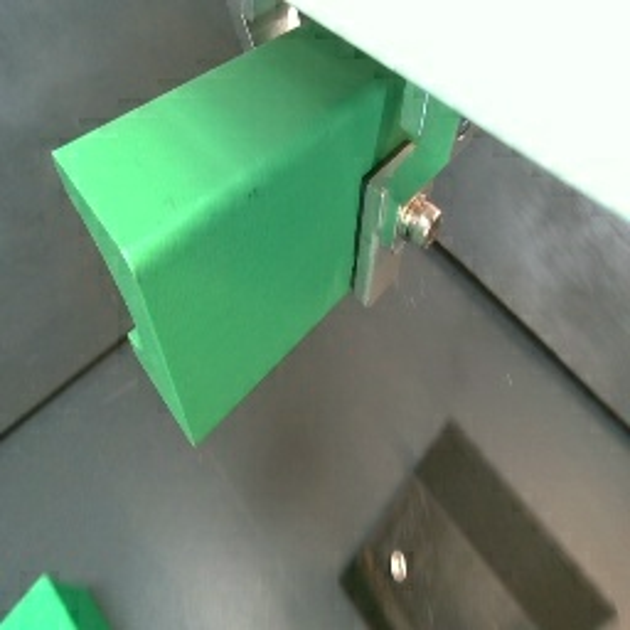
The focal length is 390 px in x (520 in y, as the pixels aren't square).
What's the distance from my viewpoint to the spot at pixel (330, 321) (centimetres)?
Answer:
It's roughly 33.3 cm from the lens.
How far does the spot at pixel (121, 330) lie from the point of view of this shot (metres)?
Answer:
Estimated at 0.305 m.
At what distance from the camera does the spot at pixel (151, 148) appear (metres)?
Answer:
I'd say 0.090 m.
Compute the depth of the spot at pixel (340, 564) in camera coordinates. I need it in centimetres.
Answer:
The spot at pixel (340, 564) sits about 25.4 cm away.
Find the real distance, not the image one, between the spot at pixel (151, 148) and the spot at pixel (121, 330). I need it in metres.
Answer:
Approximately 0.244 m.
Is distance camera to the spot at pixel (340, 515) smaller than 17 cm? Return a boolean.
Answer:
false
